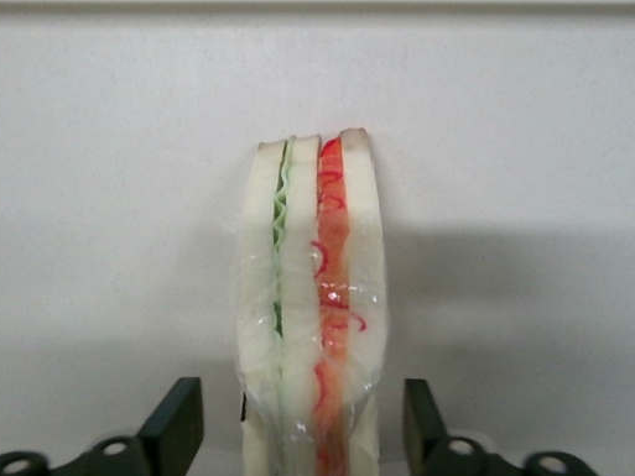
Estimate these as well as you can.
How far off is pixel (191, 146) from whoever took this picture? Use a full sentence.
From the viewpoint of this photo, pixel (191, 146) is 8.2 in away.
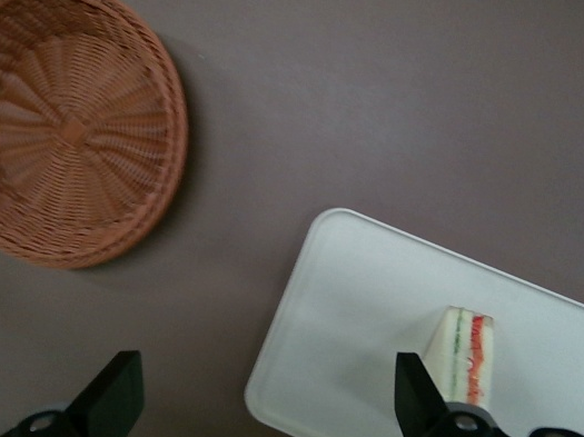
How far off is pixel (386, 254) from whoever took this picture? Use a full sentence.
From the viewpoint of this photo, pixel (386, 254) is 18.3 in away.
